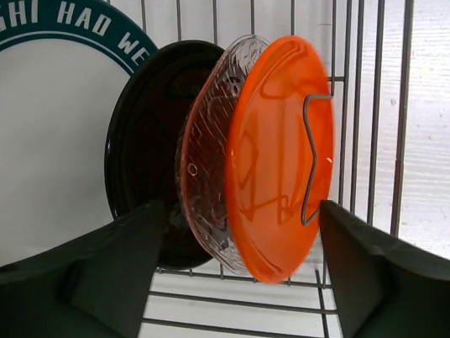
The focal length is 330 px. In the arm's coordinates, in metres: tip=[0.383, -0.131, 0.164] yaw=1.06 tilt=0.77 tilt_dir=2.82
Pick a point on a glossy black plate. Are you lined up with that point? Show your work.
Glossy black plate: at (144, 158)
Going straight down, the gripper lands at: (240, 205)
Gap right in the picture ≈ -0.061 m
Gap up in the picture ≈ 0.019 m
Picture right, in the arm's axes = (cos(yaw), sin(yaw)) = (cos(1.06), sin(1.06)) = (0.489, 0.872)
Picture up, in the arm's axes = (-sin(yaw), cos(yaw)) = (-0.872, 0.489)
Move = gap right × picture right + gap up × picture up = -0.061 × (0.489, 0.872) + 0.019 × (-0.872, 0.489) = (-0.046, -0.044) m
New position = tip + move = (0.383, -0.131) + (-0.046, -0.044) = (0.337, -0.175) m
Length of the move = √((-0.046)² + (-0.044)²) = 0.064 m
Lined up (within 0.02 m)? 0.064 ≥ 0.02, so no
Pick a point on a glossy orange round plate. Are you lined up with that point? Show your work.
Glossy orange round plate: at (274, 192)
Going straight down, the gripper lands at: (240, 205)
Gap right in the picture ≈ 0.012 m
Gap up in the picture ≈ 0.001 m
Picture right, in the arm's axes = (cos(yaw), sin(yaw)) = (cos(1.06), sin(1.06)) = (0.489, 0.872)
Picture up, in the arm's axes = (-sin(yaw), cos(yaw)) = (-0.872, 0.489)
Move = gap right × picture right + gap up × picture up = 0.012 × (0.489, 0.872) + 0.001 × (-0.872, 0.489) = (0.005, 0.011) m
New position = tip + move = (0.383, -0.131) + (0.005, 0.011) = (0.388, -0.120) m
Length of the move = √(0.005² + 0.011²) = 0.012 m
Lined up (within 0.02 m)? 0.012 < 0.02, so yes
